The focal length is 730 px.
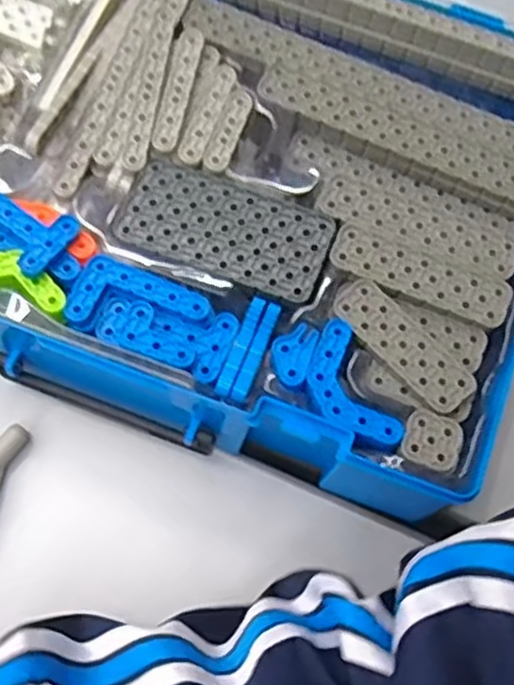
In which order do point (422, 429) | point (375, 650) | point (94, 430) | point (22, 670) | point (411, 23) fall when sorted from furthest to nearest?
1. point (411, 23)
2. point (94, 430)
3. point (422, 429)
4. point (375, 650)
5. point (22, 670)

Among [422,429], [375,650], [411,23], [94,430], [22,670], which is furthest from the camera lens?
[411,23]

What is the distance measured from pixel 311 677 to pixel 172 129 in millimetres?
277

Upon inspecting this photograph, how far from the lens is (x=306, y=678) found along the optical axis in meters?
0.271

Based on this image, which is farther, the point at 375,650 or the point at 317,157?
the point at 317,157

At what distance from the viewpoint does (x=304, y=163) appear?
0.417 metres

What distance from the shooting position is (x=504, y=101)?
46.4 cm

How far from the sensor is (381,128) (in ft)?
1.355

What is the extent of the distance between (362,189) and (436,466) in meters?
0.147

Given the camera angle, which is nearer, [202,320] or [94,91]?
[202,320]

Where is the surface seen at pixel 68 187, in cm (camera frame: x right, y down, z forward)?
(-9.6, -7.7, 38.4)

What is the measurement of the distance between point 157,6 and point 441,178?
0.180 metres

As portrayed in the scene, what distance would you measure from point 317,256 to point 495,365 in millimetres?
100

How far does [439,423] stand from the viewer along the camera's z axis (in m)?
0.347

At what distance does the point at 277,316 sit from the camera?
0.363 metres

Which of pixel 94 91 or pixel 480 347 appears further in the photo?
pixel 94 91

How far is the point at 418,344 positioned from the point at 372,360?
0.023 m

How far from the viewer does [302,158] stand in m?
0.418

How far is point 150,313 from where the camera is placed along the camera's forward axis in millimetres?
356

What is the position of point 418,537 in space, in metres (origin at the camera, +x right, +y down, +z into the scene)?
(0.086, 0.104, 0.387)

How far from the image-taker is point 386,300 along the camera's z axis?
0.371 metres

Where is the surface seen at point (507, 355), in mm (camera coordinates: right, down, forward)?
(118, 8, 364)

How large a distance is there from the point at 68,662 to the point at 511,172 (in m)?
0.324
